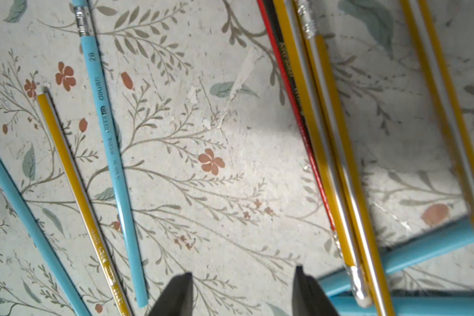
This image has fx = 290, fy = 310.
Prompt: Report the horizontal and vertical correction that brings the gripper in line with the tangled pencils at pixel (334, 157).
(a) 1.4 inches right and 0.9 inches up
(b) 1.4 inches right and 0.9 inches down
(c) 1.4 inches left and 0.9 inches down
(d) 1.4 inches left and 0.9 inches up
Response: a

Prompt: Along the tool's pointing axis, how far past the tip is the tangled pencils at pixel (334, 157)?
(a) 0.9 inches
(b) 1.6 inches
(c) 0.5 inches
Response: b

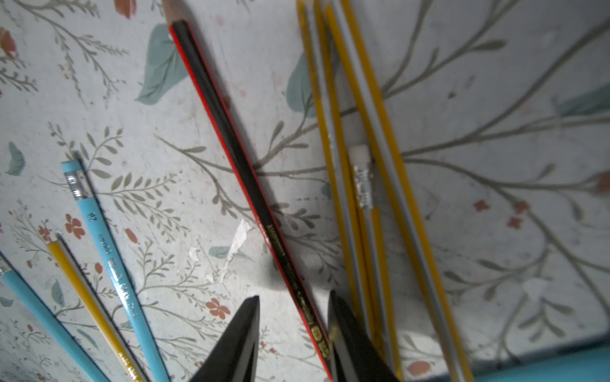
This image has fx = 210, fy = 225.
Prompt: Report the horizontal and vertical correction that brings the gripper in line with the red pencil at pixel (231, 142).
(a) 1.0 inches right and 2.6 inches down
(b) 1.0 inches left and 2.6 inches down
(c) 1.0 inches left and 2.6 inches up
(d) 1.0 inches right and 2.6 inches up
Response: c

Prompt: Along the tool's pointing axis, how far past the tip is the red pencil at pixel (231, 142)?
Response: 0.6 inches

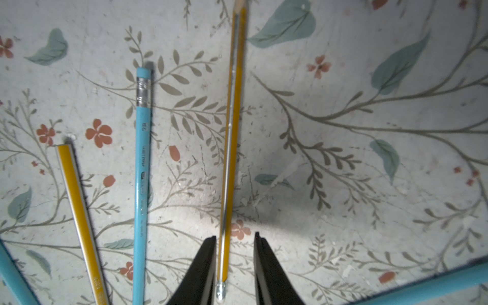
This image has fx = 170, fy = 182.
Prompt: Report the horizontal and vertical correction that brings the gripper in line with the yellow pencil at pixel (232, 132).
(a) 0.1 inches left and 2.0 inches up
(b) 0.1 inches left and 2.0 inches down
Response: a

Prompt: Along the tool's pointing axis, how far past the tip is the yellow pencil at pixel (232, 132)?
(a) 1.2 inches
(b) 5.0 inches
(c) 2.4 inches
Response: a

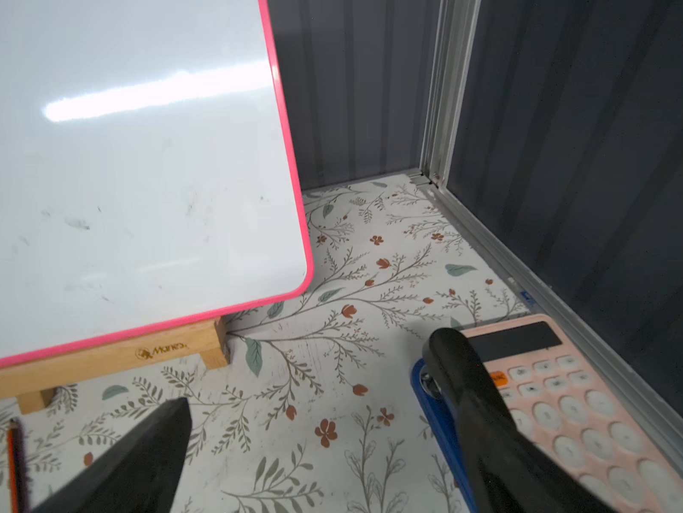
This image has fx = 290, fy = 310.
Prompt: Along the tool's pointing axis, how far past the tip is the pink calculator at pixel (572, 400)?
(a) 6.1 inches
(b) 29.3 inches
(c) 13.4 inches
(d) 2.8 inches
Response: d

